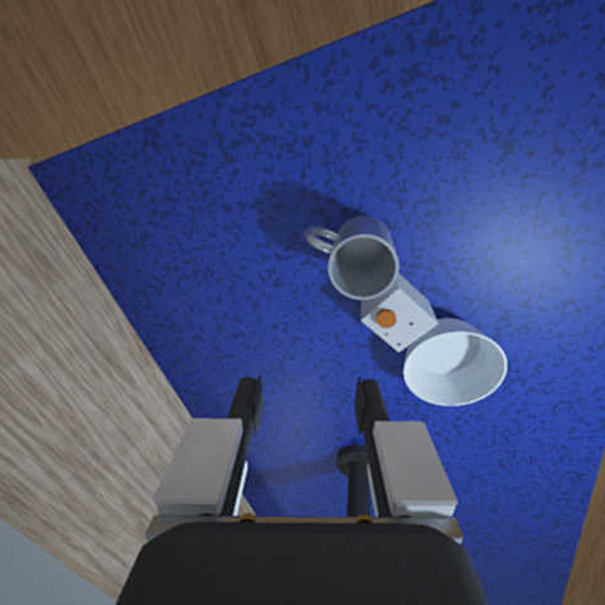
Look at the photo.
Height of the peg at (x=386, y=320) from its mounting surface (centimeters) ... 0.8 centimeters
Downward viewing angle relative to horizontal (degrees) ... 59 degrees
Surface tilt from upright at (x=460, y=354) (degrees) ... 90 degrees
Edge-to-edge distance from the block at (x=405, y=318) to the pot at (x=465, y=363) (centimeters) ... 1.4 centimeters
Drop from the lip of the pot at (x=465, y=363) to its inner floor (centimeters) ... 5.2 centimeters
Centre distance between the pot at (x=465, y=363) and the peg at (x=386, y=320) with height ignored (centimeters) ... 13.0 centimeters
